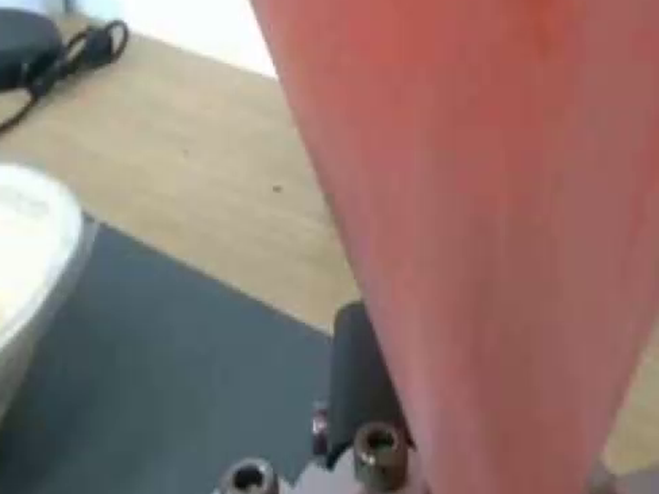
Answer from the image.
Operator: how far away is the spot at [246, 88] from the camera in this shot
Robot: 61.9 cm
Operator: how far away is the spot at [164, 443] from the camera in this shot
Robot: 30.7 cm
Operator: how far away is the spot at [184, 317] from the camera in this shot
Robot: 37.2 cm
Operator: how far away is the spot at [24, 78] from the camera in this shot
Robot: 60.6 cm
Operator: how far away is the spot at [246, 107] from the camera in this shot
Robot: 58.9 cm
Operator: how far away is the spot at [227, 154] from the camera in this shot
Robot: 51.9 cm
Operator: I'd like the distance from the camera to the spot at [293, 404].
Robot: 32.4 cm
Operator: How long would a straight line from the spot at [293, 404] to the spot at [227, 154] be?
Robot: 23.3 cm
